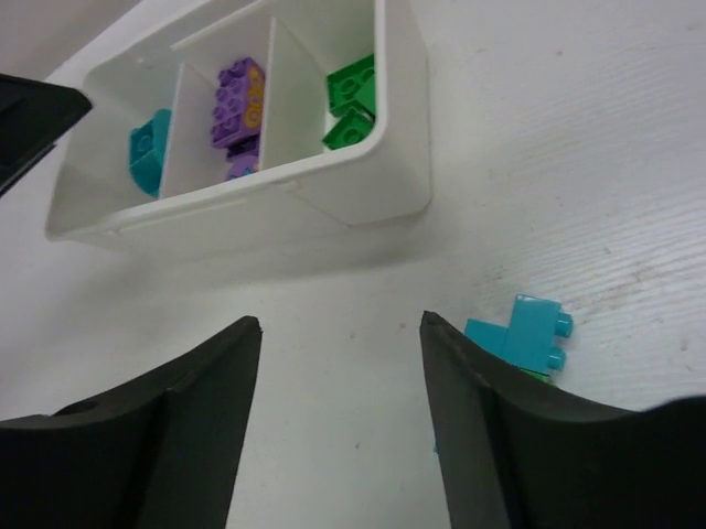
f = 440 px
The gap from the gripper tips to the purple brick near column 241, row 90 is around 223 mm.
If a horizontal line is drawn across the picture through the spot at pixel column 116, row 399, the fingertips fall above it.
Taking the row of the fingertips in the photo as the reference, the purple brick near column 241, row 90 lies above it.
